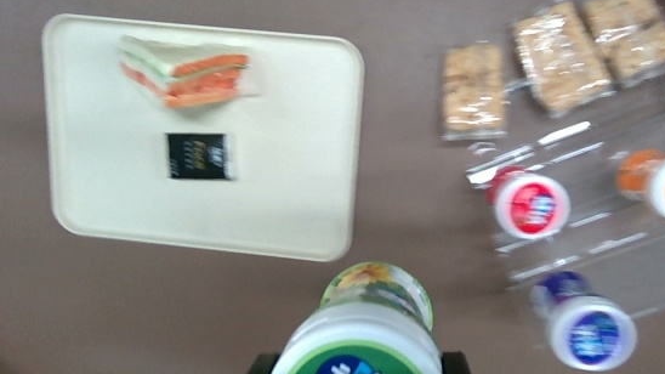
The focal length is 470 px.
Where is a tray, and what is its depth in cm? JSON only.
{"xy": [286, 203], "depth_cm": 57.6}
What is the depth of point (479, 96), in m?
0.490
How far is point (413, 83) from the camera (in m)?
0.540
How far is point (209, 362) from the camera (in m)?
0.628
